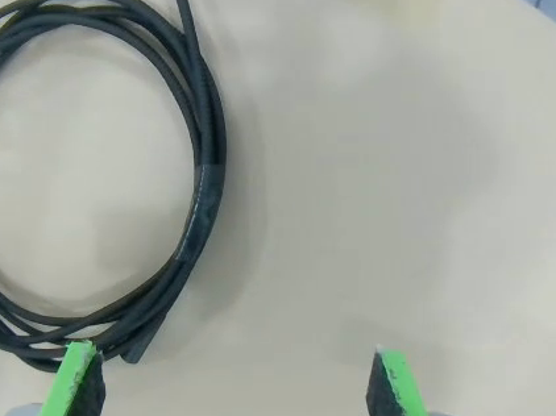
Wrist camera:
### Where along the depth axis is point x=279, y=84, counting from the camera (meters)? Tell me briefly.
Maybe 0.193 meters.

### Determine the distance from point x=389, y=221 to point x=430, y=229. [meters] Tell me briefly.
Close to 0.019 meters.

### What's the spatial distance between point x=146, y=94 and point x=279, y=84 (meters)? Tell me briefly.
Around 0.056 meters, point to point.

### I want the one farther from the camera, point x=430, y=229 or point x=538, y=5. Answer in a sentence.
Point x=538, y=5 is the farther one.

### i need the depth for point x=164, y=3
[meters] Answer in a sentence.
It's roughly 0.186 meters from the lens.

### please estimate depth for point x=435, y=12
[meters] Answer in a sentence.
I'd estimate 0.182 meters.

### What's the range from the camera to point x=146, y=94 (meters)? Tell me briefly.
Estimated at 0.195 meters.

